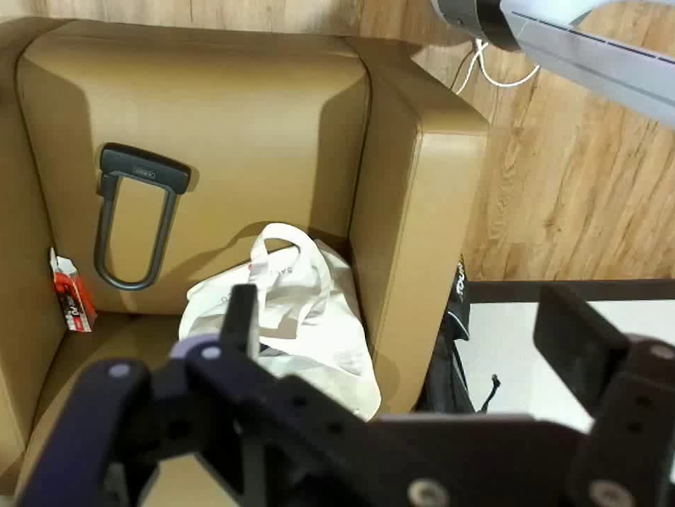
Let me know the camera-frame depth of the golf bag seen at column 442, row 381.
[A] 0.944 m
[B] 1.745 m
A

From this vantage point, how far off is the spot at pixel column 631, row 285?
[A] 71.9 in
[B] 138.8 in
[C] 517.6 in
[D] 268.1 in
A

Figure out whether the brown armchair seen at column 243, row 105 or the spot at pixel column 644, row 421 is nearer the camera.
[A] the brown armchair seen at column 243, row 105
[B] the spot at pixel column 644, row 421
B

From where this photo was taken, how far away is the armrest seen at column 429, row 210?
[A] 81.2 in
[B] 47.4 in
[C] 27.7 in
C

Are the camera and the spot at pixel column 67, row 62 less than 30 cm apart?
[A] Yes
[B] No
B

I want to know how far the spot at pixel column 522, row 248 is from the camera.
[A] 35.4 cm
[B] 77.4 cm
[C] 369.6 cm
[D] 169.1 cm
D

